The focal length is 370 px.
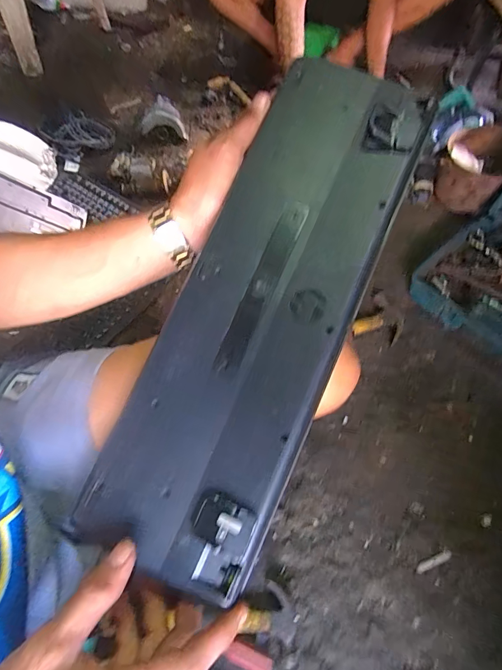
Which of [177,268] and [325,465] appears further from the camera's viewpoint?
[325,465]

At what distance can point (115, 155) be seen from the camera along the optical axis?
1042 mm

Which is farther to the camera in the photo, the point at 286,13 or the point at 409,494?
the point at 286,13

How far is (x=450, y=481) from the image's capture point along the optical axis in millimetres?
654

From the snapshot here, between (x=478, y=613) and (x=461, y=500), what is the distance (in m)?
0.16

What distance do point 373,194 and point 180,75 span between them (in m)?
1.43

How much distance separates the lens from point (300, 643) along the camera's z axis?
0.54 meters

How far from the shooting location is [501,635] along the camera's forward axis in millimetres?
519

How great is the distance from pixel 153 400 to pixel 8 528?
6.21 inches

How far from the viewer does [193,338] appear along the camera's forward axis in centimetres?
28.0

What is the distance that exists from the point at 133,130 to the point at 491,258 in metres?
1.04

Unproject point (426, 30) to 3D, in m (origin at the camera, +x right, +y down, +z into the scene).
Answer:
(0.527, -0.914, 1.120)

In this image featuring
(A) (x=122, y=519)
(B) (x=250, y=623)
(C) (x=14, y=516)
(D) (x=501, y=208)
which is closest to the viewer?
(A) (x=122, y=519)

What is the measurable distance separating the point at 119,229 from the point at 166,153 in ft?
3.00

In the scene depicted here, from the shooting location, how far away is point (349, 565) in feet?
1.95

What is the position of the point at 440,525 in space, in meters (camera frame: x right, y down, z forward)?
(0.315, 0.318, 0.616)

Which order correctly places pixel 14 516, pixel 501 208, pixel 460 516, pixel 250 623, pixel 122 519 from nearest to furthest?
pixel 122 519
pixel 14 516
pixel 250 623
pixel 460 516
pixel 501 208

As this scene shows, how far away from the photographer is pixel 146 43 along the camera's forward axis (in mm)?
1413

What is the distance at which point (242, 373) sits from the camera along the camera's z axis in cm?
27.4

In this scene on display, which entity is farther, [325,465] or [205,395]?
[325,465]

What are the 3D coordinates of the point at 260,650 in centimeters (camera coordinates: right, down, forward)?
(1.4, 44.5, 52.4)

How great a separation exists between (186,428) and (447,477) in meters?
0.59

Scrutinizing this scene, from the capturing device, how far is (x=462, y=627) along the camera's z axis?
53.5cm
